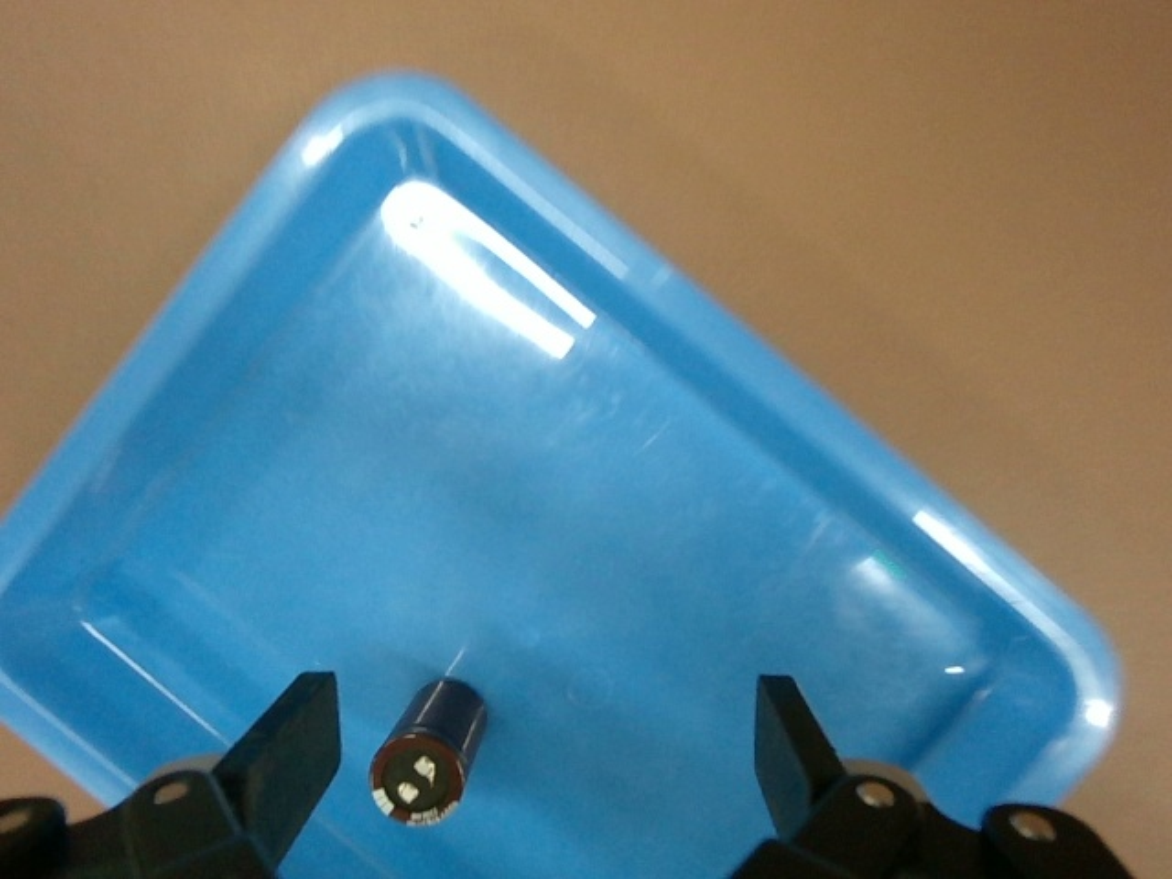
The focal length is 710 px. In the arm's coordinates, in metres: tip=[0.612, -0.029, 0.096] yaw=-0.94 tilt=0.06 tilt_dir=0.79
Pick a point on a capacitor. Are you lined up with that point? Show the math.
Capacitor: pixel (422, 768)
Where the gripper would land: (567, 605)
Offset right in the image ≈ -0.045 m
Offset up in the image ≈ -0.039 m
Image right, in the arm's axes = (cos(yaw), sin(yaw)) = (cos(-0.94), sin(-0.94)) = (0.590, -0.808)
Image up, in the arm's axes = (-sin(yaw), cos(yaw)) = (0.808, 0.590)
Move = offset right · image right + offset up · image up = -0.045 · (0.590, -0.808) + (-0.039) · (0.808, 0.590) = (-0.058, 0.013) m
New position = tip + move = (0.612, -0.029) + (-0.058, 0.013) = (0.554, -0.016) m
Distance to move = √((-0.058)² + 0.013²) = 0.059 m
Lined up (within 0.02 m)? 0.059 ≥ 0.02, so no
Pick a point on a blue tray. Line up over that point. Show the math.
Blue tray: pixel (433, 429)
Where the gripper would land: (567, 605)
Offset right in the image ≈ -0.048 m
Offset up in the image ≈ 0.067 m
Image right, in the arm's axes = (cos(yaw), sin(yaw)) = (cos(-0.94), sin(-0.94)) = (0.590, -0.808)
Image up, in the arm's axes = (-sin(yaw), cos(yaw)) = (0.808, 0.590)
Move = offset right · image right + offset up · image up = -0.048 · (0.590, -0.808) + 0.067 · (0.808, 0.590) = (0.026, 0.078) m
New position = tip + move = (0.612, -0.029) + (0.026, 0.078) = (0.638, 0.049) m
Distance to move = √(0.026² + 0.078²) = 0.082 m
Lined up to begin with (within 0.02 m)? 0.082 ≥ 0.02, so no
